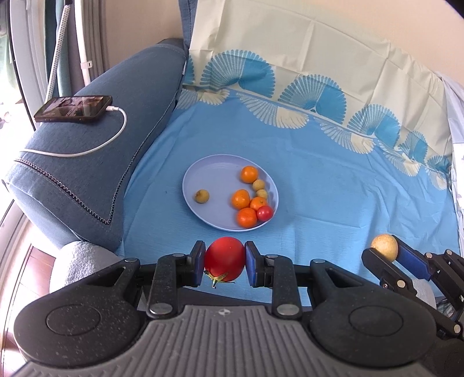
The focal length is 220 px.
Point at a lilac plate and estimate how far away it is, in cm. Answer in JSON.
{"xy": [215, 174], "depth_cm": 46.6}
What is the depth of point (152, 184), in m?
0.431
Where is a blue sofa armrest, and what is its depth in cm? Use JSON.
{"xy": [96, 151], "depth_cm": 29.0}
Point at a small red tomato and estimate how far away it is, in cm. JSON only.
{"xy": [264, 213], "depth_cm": 38.1}
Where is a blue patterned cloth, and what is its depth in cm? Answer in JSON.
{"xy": [333, 188], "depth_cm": 51.5}
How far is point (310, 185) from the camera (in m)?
0.509
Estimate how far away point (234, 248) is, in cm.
13.1
